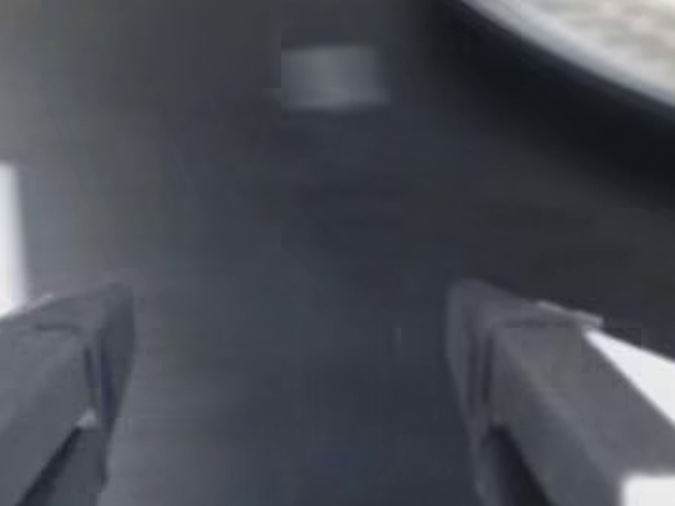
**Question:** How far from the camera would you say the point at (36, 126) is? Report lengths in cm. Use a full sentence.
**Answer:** The depth of the point at (36, 126) is 35.7 cm.

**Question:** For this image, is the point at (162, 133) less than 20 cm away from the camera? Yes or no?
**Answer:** no

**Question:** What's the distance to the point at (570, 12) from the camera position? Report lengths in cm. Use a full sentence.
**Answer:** The point at (570, 12) lies at roughly 31.9 cm from the camera.

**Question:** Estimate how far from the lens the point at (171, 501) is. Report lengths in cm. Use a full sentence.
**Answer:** Relative to the camera, the point at (171, 501) sits at a depth of 32.1 cm.

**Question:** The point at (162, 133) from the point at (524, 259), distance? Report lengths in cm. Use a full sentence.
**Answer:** The distance from the point at (162, 133) to the point at (524, 259) is 11.1 cm.

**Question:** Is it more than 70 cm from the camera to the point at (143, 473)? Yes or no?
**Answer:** no

